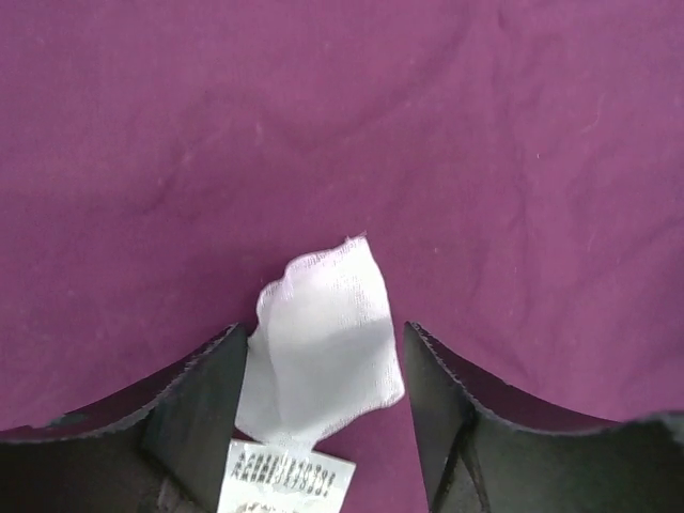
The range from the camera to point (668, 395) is 21 centimeters.
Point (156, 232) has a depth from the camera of 14 centimeters.
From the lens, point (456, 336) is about 17 centimeters away.
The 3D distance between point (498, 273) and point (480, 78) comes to 8 centimeters.
